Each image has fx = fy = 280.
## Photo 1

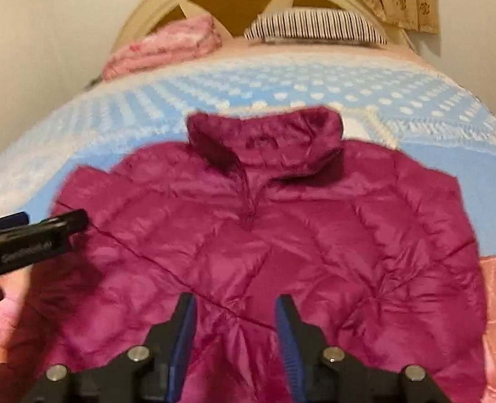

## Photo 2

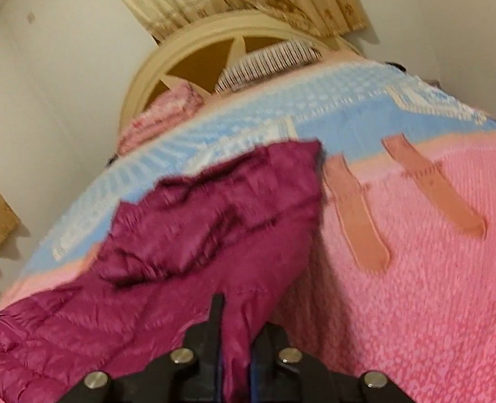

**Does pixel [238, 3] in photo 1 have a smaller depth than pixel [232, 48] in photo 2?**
Yes.

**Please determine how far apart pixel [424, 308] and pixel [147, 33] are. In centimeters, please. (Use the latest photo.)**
~219.6 cm.

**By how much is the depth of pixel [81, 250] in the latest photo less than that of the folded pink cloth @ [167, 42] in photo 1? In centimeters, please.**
45.1 cm.

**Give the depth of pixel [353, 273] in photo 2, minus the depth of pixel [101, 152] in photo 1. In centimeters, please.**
-21.8 cm.

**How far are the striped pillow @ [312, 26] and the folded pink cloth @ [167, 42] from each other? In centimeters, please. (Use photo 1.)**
~66.0 cm.

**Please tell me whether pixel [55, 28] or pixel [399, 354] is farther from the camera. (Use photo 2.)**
Pixel [55, 28].

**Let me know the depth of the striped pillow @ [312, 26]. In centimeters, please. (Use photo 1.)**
~105.9 cm.

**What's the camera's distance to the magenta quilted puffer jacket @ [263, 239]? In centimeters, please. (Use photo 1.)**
~23.7 cm.

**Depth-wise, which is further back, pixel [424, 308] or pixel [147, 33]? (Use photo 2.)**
Pixel [147, 33].

